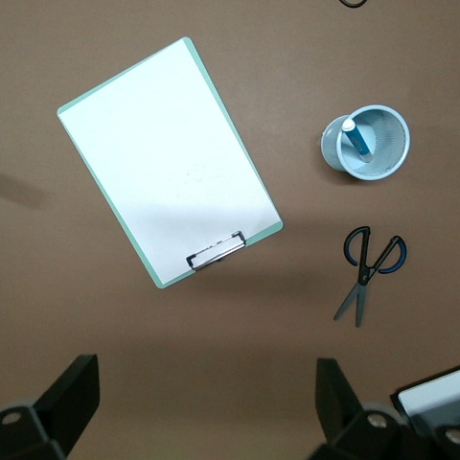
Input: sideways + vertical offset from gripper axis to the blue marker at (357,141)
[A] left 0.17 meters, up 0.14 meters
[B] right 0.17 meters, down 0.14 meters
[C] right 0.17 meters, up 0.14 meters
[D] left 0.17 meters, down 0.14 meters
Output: C
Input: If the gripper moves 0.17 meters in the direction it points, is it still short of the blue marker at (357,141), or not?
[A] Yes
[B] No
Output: A
